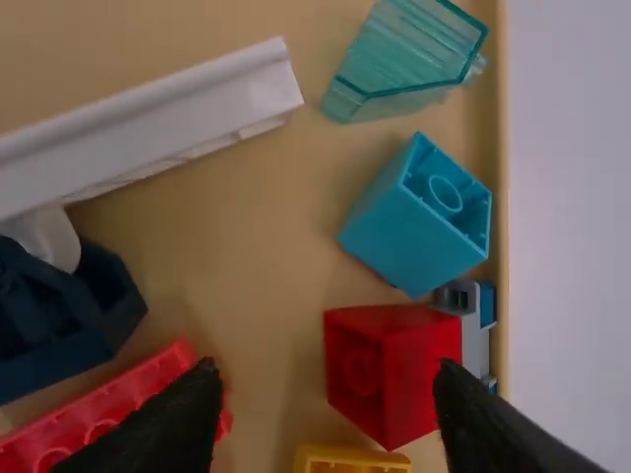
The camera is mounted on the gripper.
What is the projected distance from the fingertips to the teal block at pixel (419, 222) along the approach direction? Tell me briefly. 24 millimeters along the approach axis.
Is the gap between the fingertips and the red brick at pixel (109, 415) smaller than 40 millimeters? no
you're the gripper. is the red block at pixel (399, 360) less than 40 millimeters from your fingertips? yes
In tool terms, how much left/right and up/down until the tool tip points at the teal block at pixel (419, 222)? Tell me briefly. 25 millimeters to the right and 32 millimeters up, roughly.
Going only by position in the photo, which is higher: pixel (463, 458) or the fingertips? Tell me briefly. The fingertips are higher in the photo.
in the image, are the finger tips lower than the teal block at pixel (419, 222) Yes.
